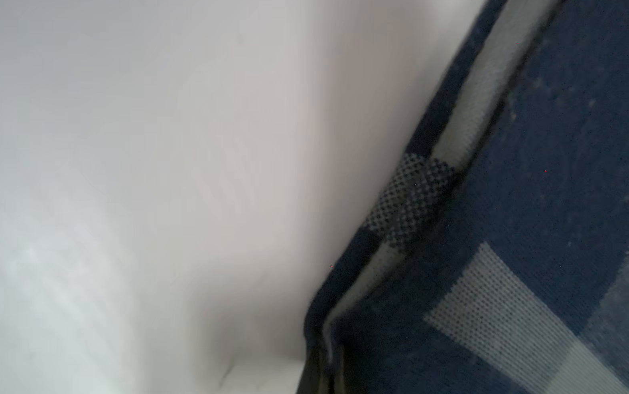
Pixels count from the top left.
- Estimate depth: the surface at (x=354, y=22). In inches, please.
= 3.5
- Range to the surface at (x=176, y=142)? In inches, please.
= 3.1
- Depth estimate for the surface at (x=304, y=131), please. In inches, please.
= 3.5
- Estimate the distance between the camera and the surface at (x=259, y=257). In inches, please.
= 3.5
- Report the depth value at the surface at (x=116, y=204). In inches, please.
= 3.0
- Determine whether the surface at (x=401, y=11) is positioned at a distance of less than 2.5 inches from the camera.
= Nope
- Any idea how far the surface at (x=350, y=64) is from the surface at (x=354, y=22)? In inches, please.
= 0.5
